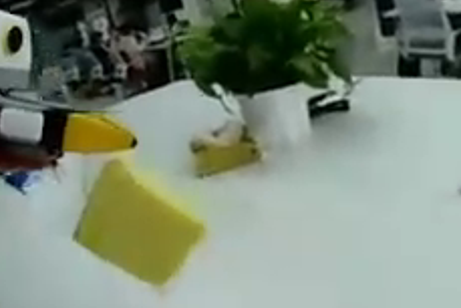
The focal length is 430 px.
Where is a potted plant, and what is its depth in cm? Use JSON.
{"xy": [268, 49], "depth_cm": 80.6}
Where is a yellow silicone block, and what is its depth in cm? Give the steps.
Pixel: (135, 224)
Endpoints: (91, 195), (186, 255)
Apparent size = sqrt((186 - 91)**2 + (255 - 195)**2) = 112 px
Physical size ~ 8.2 cm
Distance from the camera = focal length * physical size / apparent size = 430 * 8.2 / 112 = 31.5 cm
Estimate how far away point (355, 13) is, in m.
4.881
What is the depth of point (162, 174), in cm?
92.6
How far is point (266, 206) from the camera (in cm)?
68.0
